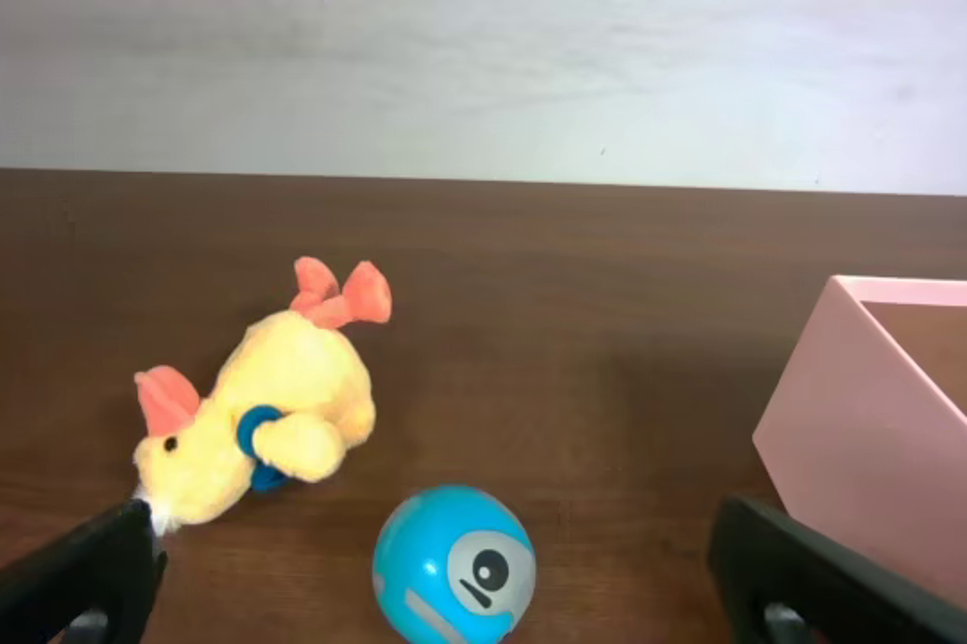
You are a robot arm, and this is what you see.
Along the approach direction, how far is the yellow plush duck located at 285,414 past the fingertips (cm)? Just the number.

14.4

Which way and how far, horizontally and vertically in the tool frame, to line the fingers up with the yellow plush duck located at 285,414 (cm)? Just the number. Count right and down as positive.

[-6.9, 7.9]

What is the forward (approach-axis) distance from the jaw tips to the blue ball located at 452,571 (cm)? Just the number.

6.2

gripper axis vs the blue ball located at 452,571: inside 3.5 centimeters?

No.

